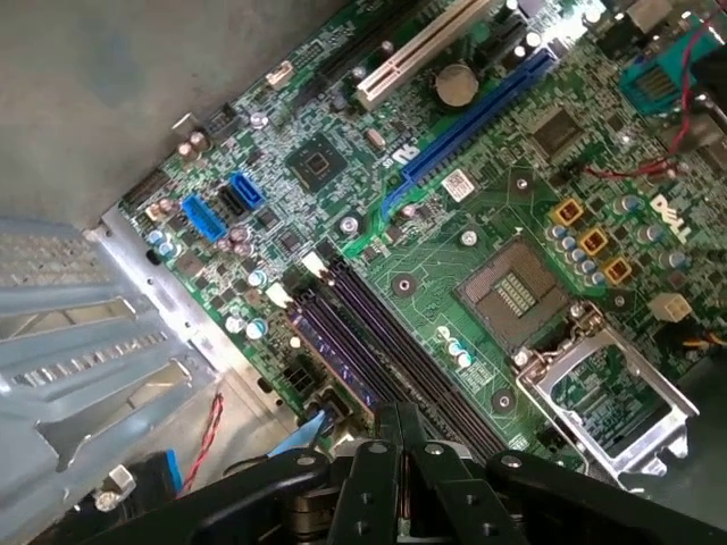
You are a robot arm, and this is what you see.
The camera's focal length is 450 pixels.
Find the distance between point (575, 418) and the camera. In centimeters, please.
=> 20.4 cm
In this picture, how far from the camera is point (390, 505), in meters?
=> 0.086 m
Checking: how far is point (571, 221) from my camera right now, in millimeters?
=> 215 mm
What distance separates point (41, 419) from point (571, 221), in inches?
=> 8.6 in
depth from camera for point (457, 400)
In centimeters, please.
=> 21.4 cm
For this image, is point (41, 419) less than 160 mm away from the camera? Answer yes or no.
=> Yes
